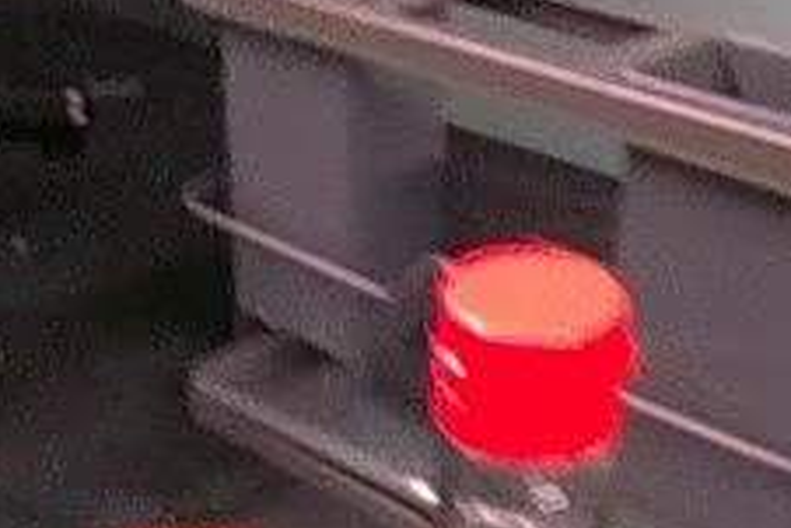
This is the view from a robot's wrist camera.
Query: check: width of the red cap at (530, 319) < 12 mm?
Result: nope
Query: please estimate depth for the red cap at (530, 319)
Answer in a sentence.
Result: The red cap at (530, 319) sits 202 mm from the camera.
